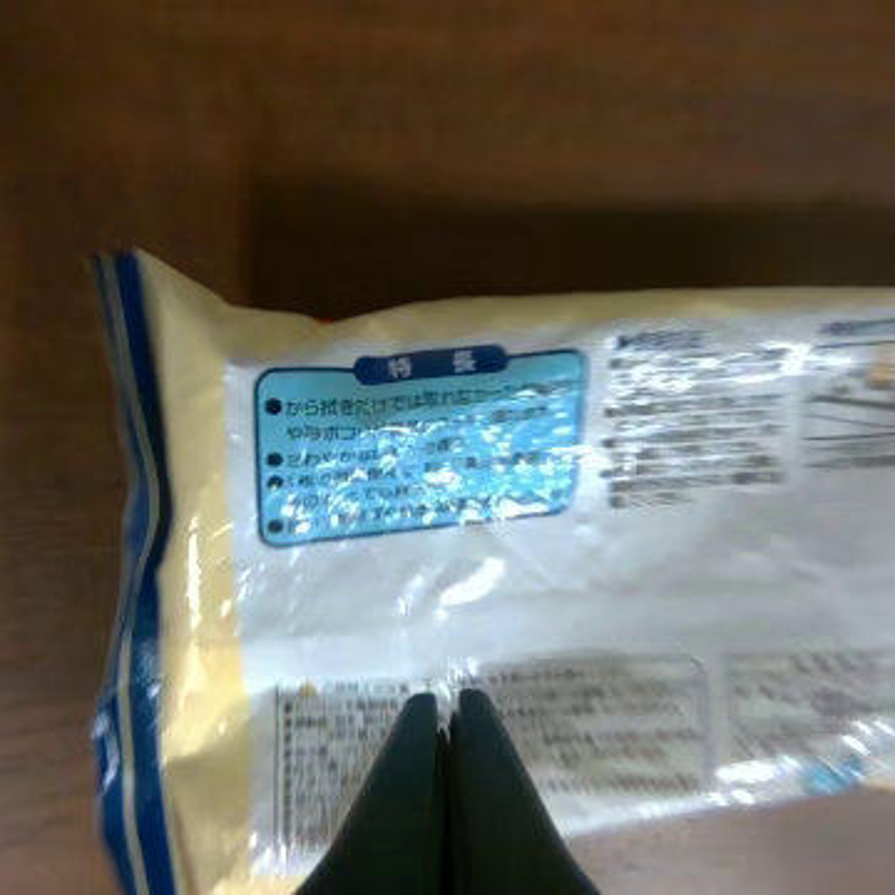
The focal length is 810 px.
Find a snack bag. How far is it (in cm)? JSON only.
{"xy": [682, 513], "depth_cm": 15.8}
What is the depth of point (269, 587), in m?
0.145
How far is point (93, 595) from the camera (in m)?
0.175
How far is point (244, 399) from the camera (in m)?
0.132
